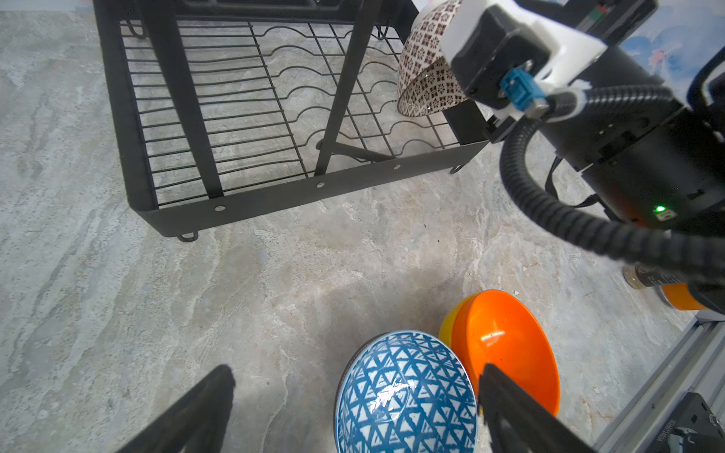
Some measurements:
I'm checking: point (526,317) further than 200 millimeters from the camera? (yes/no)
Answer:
yes
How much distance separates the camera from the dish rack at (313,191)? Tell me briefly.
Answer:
Estimated at 271 millimeters.
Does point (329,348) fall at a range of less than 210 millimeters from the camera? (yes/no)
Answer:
no
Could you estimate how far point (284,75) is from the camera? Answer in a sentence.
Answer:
It's about 353 millimeters away.
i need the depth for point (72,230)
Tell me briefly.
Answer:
Approximately 237 millimeters.
